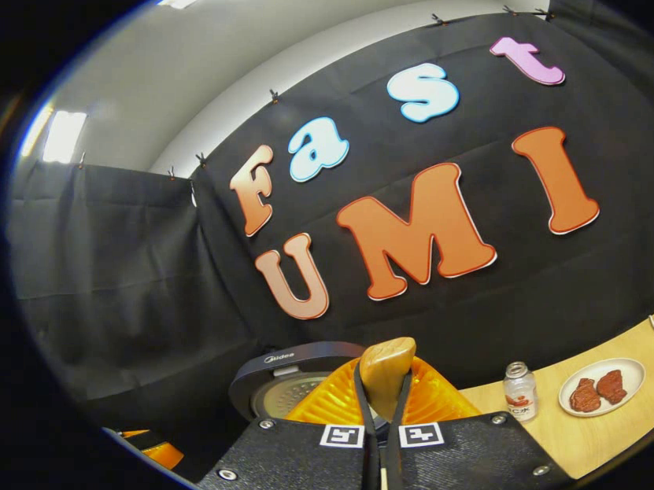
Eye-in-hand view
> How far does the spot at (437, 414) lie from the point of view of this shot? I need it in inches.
About 2.8 inches.
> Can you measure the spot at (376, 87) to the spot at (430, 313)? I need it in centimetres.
The distance is about 79.5 centimetres.
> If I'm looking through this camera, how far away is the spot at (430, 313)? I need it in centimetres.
About 61.3 centimetres from the camera.
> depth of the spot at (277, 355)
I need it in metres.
Its depth is about 0.267 metres.
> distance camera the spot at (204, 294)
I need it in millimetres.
Roughly 969 millimetres from the viewpoint.
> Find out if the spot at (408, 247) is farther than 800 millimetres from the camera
no
